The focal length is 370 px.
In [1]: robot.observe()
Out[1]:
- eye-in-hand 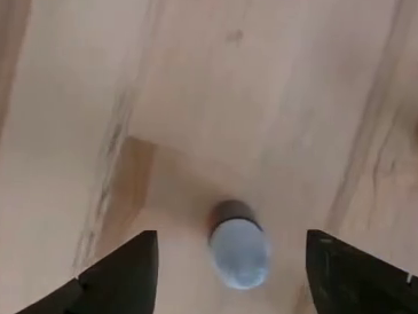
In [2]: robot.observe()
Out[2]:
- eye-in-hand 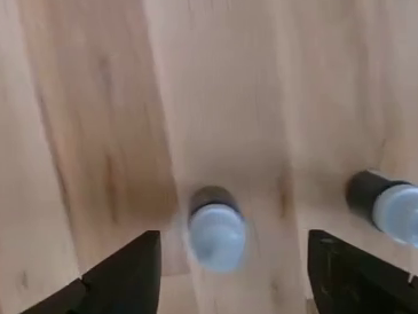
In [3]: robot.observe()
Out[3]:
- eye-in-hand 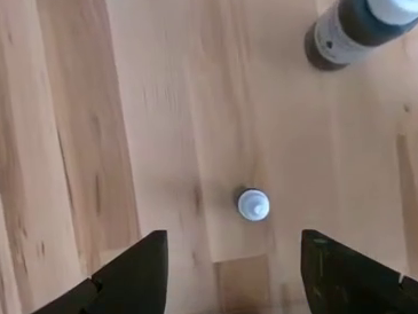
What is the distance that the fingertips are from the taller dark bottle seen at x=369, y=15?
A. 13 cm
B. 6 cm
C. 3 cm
A

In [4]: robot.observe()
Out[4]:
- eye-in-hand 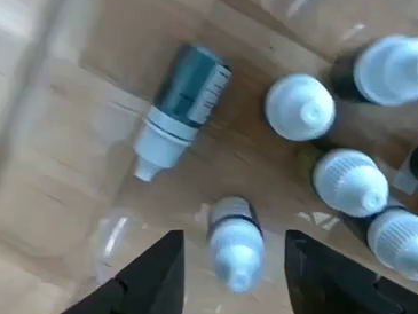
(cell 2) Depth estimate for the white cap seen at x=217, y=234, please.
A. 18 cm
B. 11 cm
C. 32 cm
B

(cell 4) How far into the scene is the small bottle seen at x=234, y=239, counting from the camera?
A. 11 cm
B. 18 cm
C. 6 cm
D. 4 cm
A

